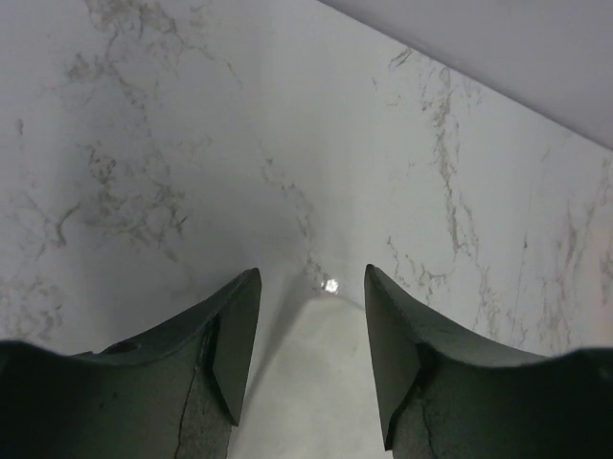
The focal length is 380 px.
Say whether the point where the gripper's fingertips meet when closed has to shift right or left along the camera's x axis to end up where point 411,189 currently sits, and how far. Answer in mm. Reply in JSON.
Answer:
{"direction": "right", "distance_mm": 54}

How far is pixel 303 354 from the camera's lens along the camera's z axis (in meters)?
0.168

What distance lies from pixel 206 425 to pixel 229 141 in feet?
0.322

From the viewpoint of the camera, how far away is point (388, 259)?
0.191 m

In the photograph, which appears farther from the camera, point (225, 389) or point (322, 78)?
point (322, 78)

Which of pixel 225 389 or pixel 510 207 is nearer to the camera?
pixel 225 389

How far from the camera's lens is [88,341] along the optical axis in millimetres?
123

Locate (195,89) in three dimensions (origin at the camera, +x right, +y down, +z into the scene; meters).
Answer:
(-0.042, -0.051, 0.134)

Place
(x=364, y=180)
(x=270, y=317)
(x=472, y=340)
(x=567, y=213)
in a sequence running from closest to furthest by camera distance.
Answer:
(x=472, y=340) < (x=270, y=317) < (x=364, y=180) < (x=567, y=213)

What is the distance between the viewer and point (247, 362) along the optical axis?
127mm

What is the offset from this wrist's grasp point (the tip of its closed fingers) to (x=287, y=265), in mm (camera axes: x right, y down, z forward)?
(-8, -4, 11)

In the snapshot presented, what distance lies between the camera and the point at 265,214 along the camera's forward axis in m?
0.153

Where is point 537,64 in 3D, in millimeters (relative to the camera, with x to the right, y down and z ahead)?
(122, -90, 199)

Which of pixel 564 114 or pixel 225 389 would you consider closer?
pixel 225 389

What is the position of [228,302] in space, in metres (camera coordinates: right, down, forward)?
(-0.023, 0.020, 0.104)

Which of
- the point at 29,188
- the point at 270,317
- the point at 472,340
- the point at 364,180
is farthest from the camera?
the point at 364,180

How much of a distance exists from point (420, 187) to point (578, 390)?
172mm

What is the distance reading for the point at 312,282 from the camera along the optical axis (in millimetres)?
167

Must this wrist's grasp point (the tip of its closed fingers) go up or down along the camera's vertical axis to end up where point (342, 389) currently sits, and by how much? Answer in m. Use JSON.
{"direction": "down", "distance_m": 0.059}

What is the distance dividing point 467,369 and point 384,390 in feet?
0.201

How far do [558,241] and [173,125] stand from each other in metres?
0.287

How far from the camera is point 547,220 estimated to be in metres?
0.272

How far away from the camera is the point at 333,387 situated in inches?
7.05

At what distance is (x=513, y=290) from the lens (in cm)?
25.6

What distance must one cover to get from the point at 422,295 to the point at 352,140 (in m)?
0.095

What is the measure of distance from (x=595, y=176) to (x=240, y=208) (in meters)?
0.311

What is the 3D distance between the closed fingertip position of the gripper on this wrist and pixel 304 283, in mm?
17
